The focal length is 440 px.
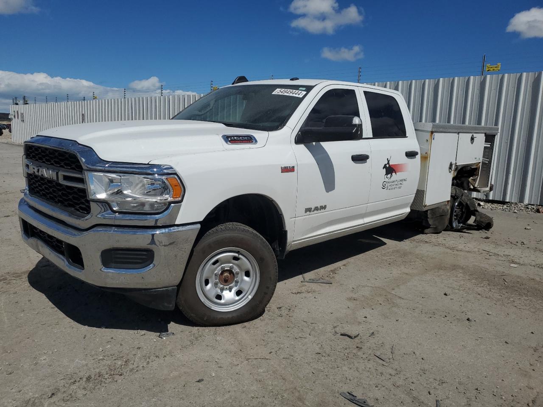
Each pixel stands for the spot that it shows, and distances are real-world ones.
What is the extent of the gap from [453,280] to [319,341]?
7.46 ft

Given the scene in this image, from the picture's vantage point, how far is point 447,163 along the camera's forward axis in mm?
6238

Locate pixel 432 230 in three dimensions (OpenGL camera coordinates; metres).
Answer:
(2.58, -0.43, -7.03)

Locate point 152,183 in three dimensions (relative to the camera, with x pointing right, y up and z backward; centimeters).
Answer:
(-81, 13, -299)

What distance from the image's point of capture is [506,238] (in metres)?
6.99

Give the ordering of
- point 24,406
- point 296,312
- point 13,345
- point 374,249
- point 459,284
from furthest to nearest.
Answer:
1. point 374,249
2. point 459,284
3. point 296,312
4. point 13,345
5. point 24,406

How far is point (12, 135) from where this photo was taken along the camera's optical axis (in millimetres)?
31688

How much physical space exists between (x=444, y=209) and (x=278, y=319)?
4116mm

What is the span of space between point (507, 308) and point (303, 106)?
9.10 ft

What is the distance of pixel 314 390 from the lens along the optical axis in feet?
9.28

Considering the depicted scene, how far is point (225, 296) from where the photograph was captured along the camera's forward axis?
3.55 metres

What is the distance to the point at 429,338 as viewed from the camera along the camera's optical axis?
140 inches

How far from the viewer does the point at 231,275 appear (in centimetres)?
354

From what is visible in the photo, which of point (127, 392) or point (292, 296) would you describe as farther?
point (292, 296)

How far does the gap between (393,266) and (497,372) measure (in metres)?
2.34

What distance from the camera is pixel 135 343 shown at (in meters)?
3.30

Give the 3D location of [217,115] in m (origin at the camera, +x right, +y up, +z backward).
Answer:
(-0.57, 0.93, -4.65)

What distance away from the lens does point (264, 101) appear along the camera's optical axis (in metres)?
4.42

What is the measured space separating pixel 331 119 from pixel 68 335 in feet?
9.20

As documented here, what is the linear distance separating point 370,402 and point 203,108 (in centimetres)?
346

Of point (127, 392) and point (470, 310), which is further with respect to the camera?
point (470, 310)

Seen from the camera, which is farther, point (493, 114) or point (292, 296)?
point (493, 114)

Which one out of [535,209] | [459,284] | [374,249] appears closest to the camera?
[459,284]
